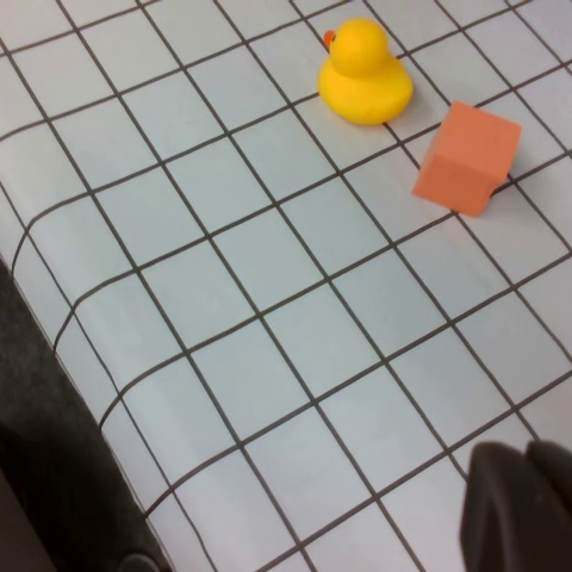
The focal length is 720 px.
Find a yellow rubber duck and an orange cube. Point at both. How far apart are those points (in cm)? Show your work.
Yellow rubber duck: pixel (366, 84), depth ≈ 38.1 cm
Orange cube: pixel (468, 157), depth ≈ 35.0 cm
Offset in the image plane ≈ 6.2 cm
Depth offset = 38.1 - 35.0 = 3.1 cm
Distance = √(offset in the image plane² + depth offset²) = √(6.2² + 3.1²) = 6.9 cm
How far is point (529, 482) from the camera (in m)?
0.097
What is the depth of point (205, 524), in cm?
31.5
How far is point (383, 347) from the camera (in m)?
0.350
